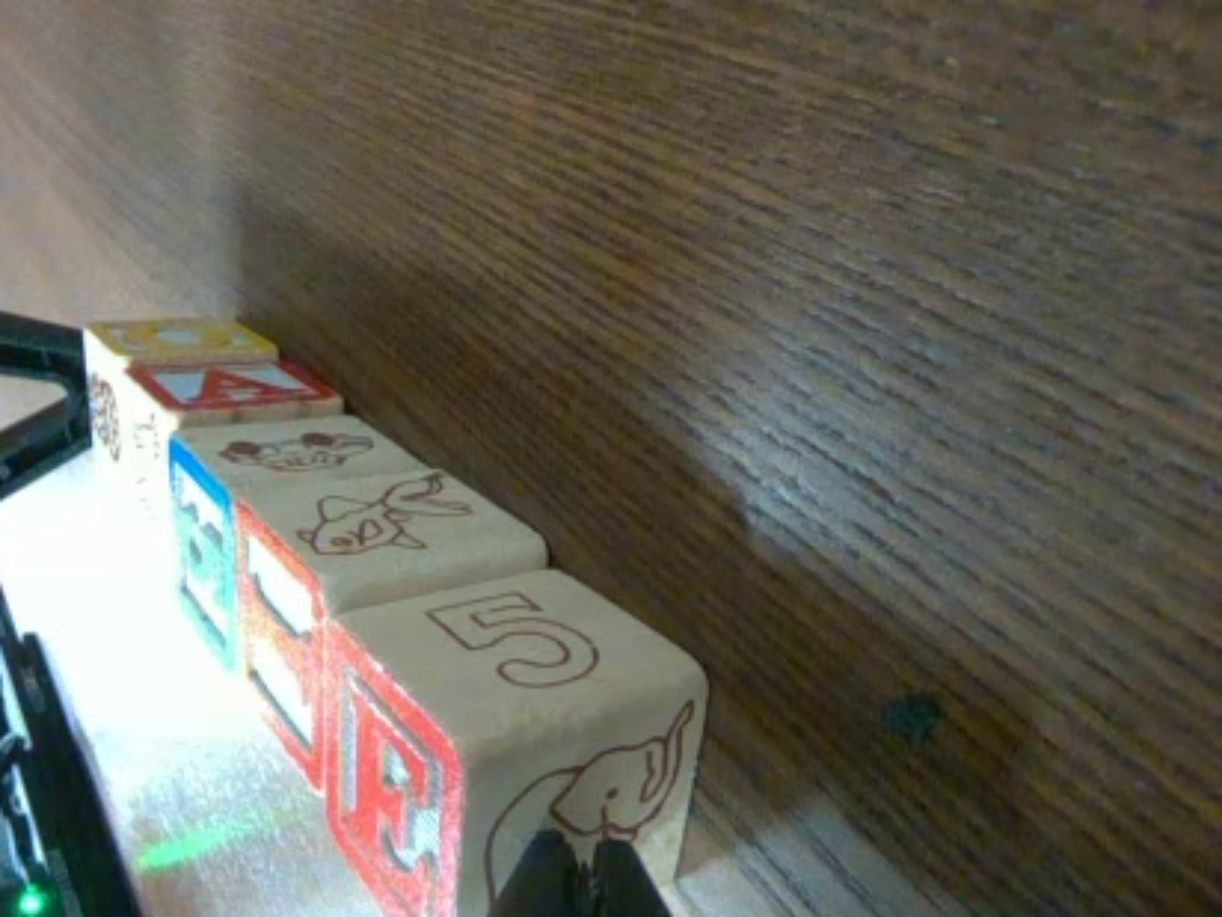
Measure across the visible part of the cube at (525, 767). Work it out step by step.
Real size ≈ 4.5 cm
Opposite edges: (326, 811), (700, 729)
Size in the image = √((700 − 326)² + (811 − 729)²) = 383 px
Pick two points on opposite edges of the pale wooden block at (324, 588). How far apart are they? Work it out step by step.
Real size ≈ 3.8 cm
Opposite edges: (243, 668), (442, 472)
Size in the image = √((442 − 243)² + (668 − 472)²) = 279 px
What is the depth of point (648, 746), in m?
0.099
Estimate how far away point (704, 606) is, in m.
0.101
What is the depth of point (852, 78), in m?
0.078
